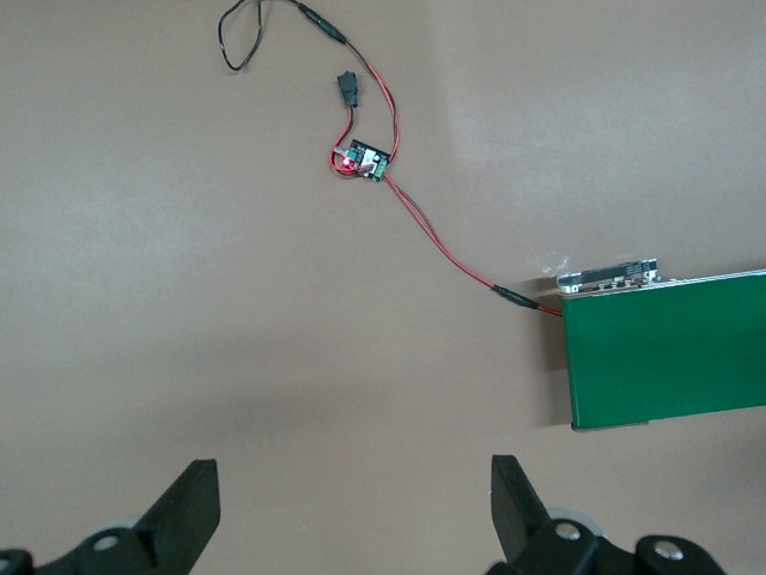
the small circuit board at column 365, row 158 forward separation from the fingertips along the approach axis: 40 cm
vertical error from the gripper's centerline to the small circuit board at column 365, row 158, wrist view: 19 cm up
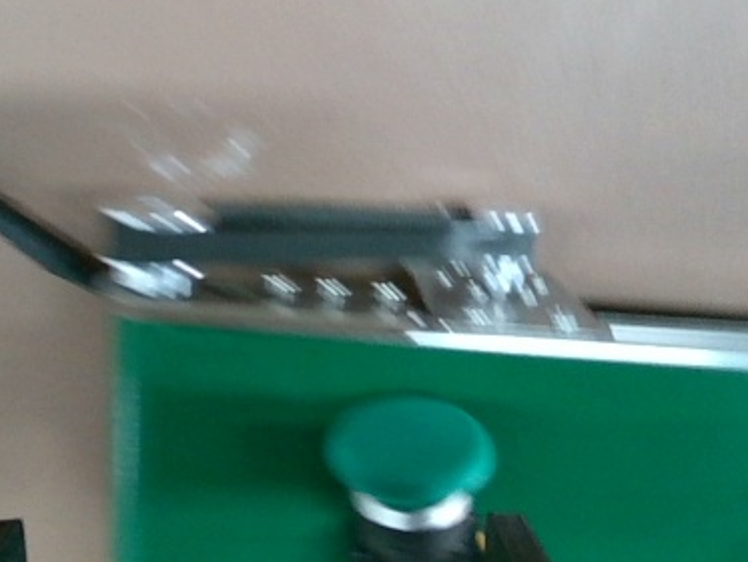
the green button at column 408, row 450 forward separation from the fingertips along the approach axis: 5 cm
